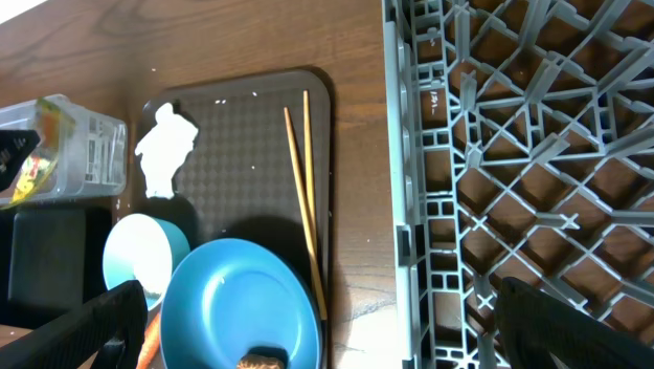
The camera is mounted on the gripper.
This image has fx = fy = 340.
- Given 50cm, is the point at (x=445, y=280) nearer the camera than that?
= yes
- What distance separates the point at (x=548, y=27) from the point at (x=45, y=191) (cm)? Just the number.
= 57.0
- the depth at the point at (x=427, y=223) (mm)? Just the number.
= 324
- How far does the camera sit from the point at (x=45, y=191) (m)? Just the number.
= 0.404
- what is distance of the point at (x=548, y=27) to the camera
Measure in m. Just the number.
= 0.303
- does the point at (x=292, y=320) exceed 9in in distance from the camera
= yes
